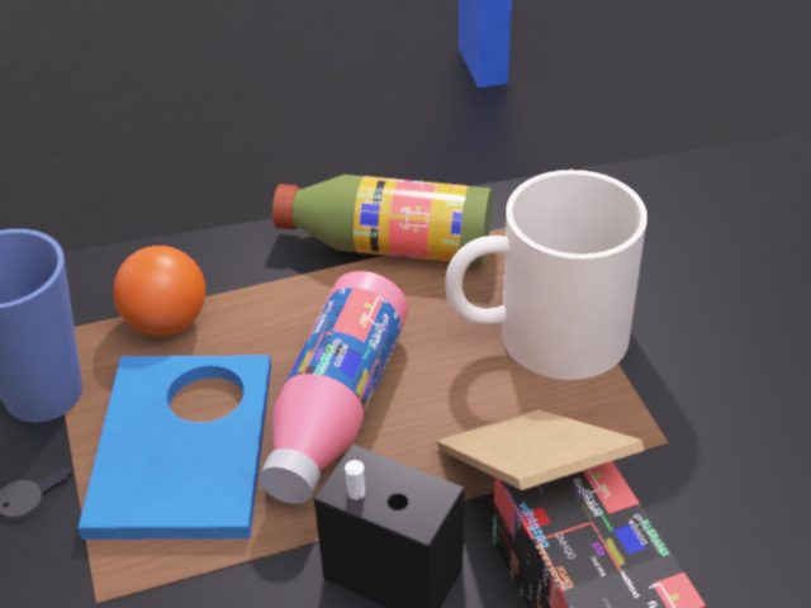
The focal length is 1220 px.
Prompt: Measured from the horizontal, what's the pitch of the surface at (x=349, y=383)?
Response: 40 deg.

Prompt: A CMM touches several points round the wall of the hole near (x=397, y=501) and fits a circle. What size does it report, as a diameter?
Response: 11 millimeters.

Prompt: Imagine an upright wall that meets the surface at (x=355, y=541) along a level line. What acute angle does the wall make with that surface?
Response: 0 deg.

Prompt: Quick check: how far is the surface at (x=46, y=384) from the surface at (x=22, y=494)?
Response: 65 millimeters.

